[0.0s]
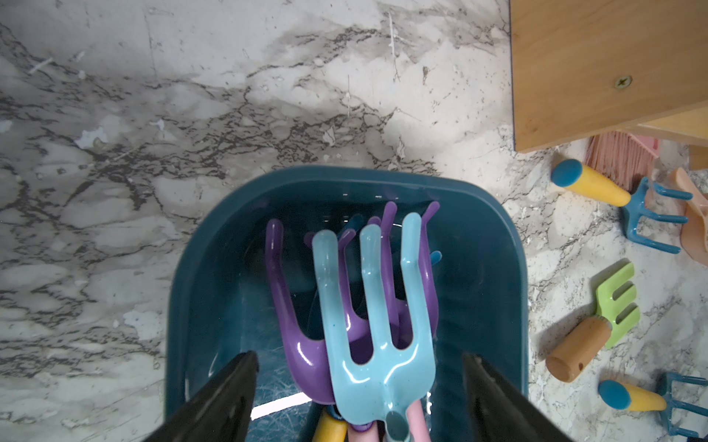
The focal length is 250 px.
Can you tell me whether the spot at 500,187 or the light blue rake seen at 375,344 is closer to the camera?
The light blue rake seen at 375,344.
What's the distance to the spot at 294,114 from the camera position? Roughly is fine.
Roughly 16 cm.
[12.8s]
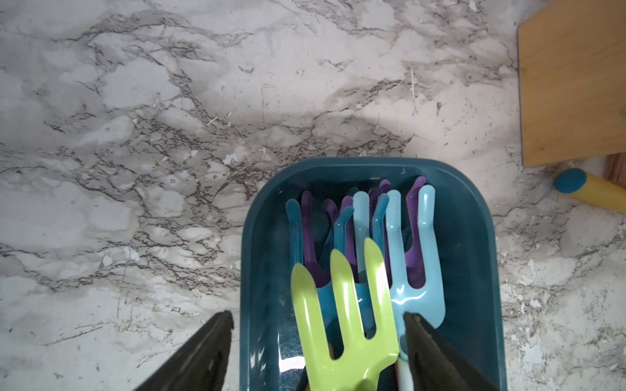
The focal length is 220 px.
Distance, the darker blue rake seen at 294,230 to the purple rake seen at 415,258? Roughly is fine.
Roughly 10 cm.
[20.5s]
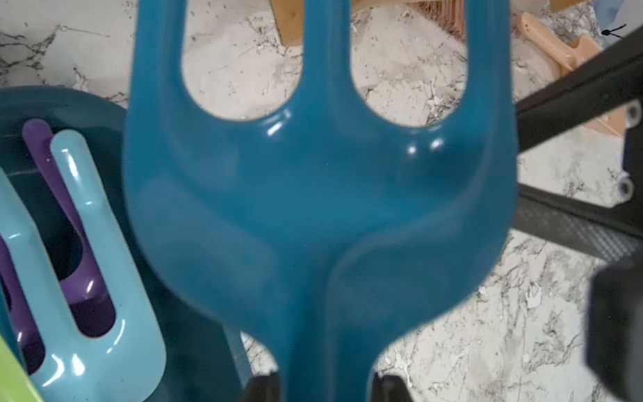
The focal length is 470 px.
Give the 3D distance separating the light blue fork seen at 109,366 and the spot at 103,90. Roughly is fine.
Roughly 12 cm.
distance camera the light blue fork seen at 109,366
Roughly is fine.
Roughly 18 cm.
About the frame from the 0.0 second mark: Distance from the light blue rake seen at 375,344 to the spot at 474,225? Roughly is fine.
Roughly 9 cm.
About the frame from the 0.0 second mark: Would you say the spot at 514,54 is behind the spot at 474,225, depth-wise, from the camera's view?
Yes.
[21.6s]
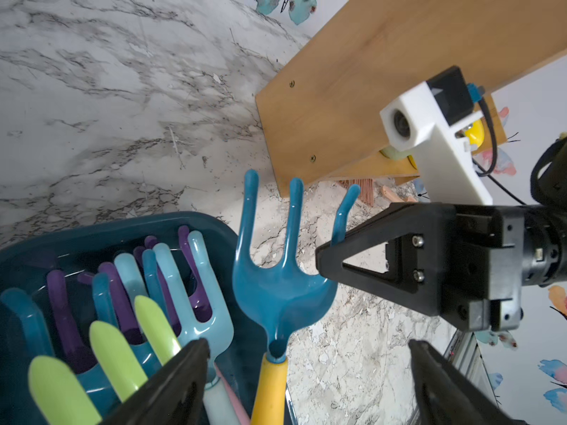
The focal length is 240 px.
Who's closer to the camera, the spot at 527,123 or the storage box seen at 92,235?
The storage box seen at 92,235.
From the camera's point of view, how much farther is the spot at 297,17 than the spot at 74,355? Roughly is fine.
Roughly 28 cm.
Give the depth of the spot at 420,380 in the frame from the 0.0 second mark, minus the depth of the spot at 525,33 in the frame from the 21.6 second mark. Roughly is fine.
-3 cm.
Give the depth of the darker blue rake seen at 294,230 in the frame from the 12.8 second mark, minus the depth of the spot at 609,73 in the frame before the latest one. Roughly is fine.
5 cm.
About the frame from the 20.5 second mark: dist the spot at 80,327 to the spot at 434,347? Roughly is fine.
Roughly 23 cm.
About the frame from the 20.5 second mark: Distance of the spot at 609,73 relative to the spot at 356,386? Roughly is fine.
Roughly 8 cm.
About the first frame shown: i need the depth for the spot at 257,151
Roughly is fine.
Roughly 15 cm.
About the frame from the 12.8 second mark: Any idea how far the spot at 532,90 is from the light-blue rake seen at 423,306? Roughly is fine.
Roughly 24 cm.
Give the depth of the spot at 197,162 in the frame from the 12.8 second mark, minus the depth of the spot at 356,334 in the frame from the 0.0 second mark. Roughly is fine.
7 cm.
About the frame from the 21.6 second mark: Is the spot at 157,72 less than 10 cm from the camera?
No.
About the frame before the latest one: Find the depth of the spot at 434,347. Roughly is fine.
Roughly 34 cm.
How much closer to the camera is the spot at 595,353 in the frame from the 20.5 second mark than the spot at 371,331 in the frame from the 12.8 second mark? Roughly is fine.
7 cm.
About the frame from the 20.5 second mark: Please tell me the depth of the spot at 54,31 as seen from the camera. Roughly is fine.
Roughly 21 cm.
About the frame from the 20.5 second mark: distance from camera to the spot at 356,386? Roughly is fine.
Roughly 8 cm.
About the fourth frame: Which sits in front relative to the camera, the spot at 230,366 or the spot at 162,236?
The spot at 162,236.
